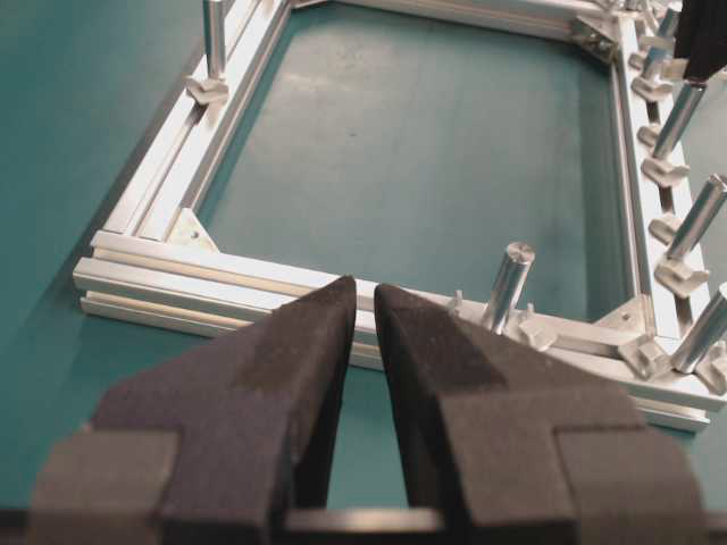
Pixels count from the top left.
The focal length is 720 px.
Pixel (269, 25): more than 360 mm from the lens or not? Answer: yes
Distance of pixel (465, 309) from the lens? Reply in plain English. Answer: It's 352 mm away.
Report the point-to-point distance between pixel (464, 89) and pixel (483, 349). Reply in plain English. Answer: Straight line: 444 mm.
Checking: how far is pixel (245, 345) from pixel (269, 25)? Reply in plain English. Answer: Roughly 455 mm.
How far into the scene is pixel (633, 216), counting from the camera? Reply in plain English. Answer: I'd estimate 417 mm.
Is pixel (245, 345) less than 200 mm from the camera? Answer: yes
